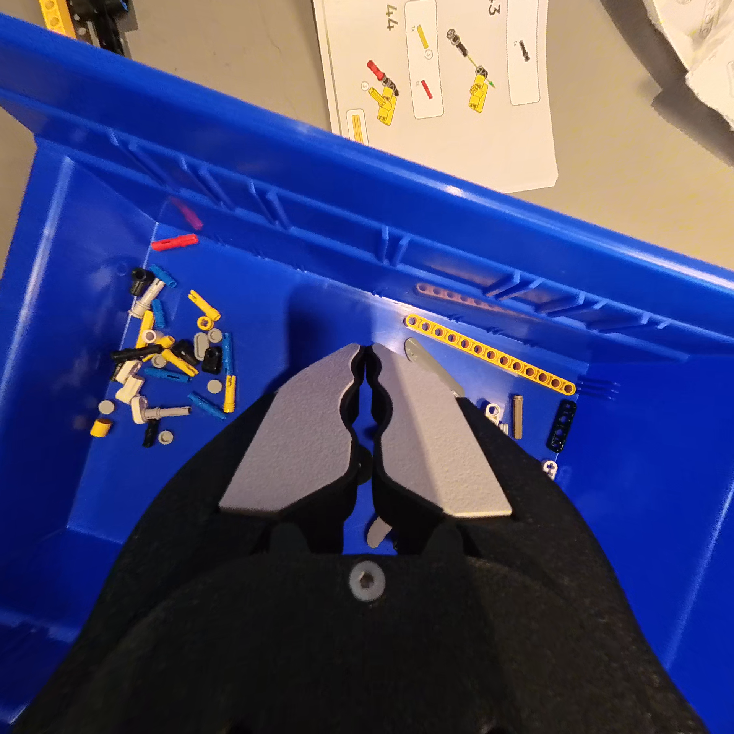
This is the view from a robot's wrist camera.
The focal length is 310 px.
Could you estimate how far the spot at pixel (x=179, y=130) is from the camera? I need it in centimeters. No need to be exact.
It's about 9 cm away.
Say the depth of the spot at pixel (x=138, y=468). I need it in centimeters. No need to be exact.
Roughly 18 cm.
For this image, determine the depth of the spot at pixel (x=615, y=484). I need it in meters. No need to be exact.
Roughly 0.14 m.
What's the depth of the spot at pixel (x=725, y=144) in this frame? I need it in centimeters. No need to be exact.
Around 18 cm.
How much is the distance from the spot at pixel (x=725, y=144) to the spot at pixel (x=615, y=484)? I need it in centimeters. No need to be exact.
Close to 21 cm.
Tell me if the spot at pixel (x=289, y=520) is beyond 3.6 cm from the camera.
Yes.
